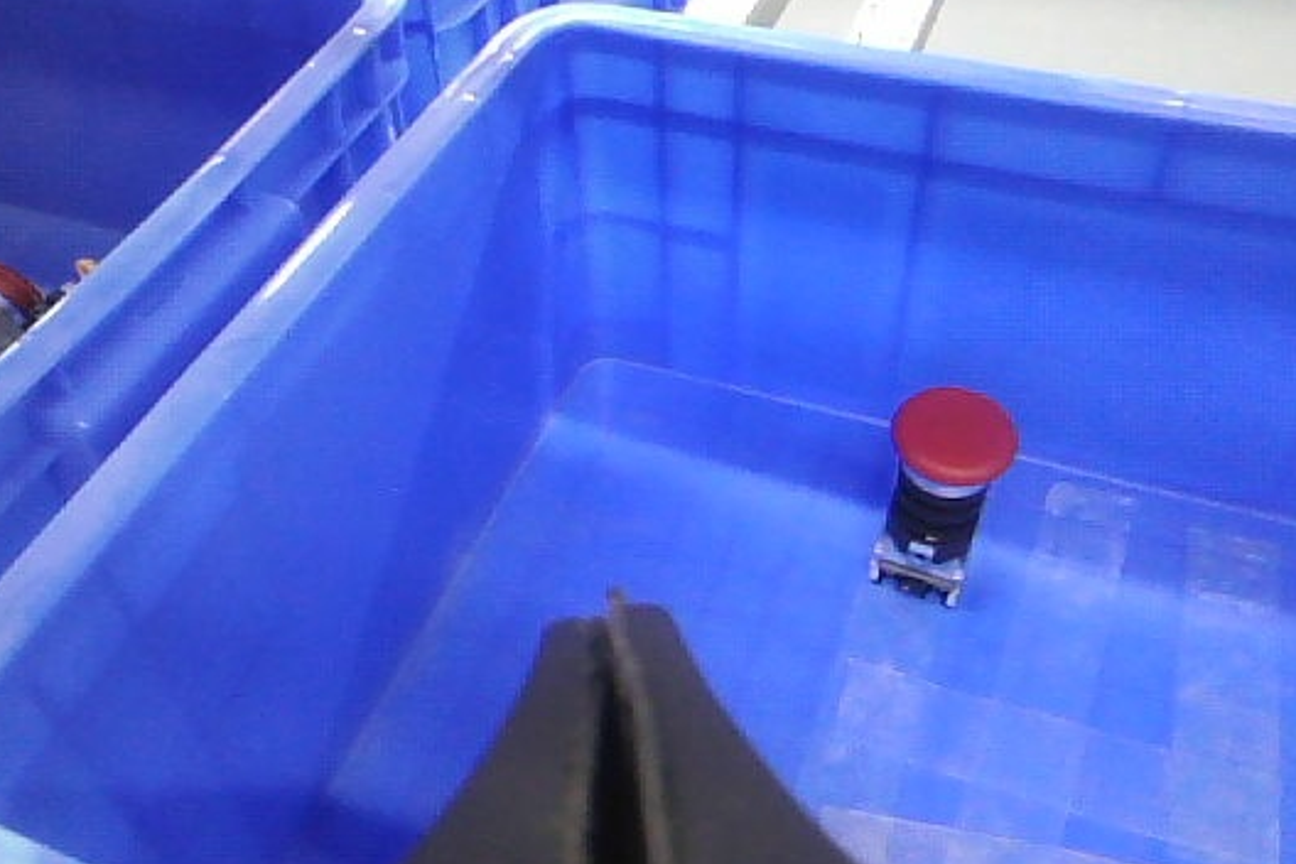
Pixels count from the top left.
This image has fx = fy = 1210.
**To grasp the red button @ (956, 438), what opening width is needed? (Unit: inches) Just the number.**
1.5

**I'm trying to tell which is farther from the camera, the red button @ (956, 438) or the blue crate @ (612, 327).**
blue crate

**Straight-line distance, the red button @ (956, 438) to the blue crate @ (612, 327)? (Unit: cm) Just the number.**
17.0

